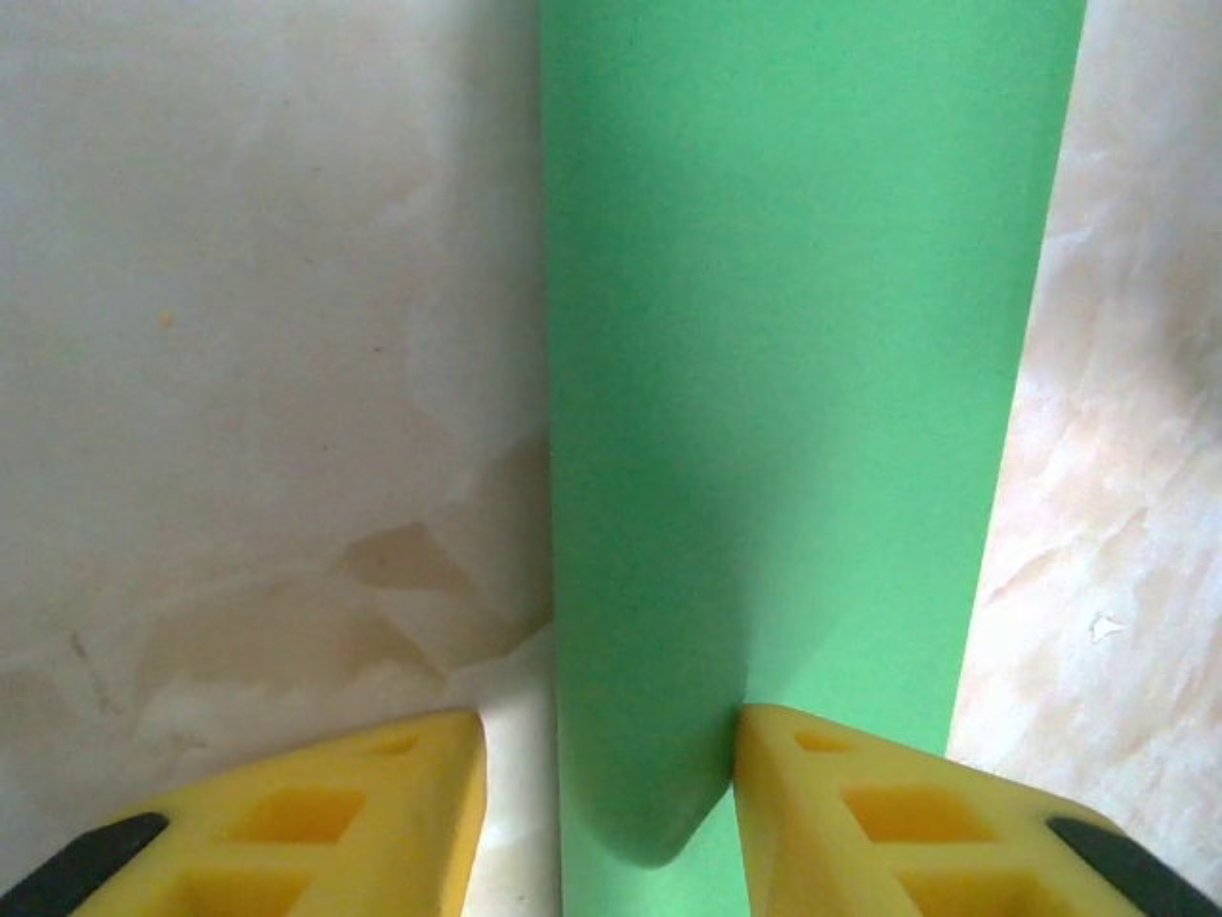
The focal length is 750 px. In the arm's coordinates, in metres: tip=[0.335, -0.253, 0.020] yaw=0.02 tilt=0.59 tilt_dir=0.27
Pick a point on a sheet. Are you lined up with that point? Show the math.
Sheet: at (802, 344)
Going straight down, the gripper lands at: (600, 734)
Offset right in the picture ~ 0.028 m
Offset up in the picture ~ 0.046 m
Picture right, in the arm's axes = (cos(yaw), sin(yaw)) = (cos(0.02), sin(0.02)) = (1.000, 0.020)
Picture up, in the arm's axes = (-sin(yaw), cos(yaw)) = (-0.020, 1.000)
Move = offset right * picture right + offset up * picture up = 0.028 * (1.000, 0.020) + 0.046 * (-0.020, 1.000) = (0.027, 0.047) m
New position = tip + move = (0.335, -0.253) + (0.027, 0.047) = (0.362, -0.206) m
Length of the move = sqrt(0.027**2 + 0.047**2) = 0.054 m
Lined up (within 0.02 m)? 0.054 >= 0.02, so no
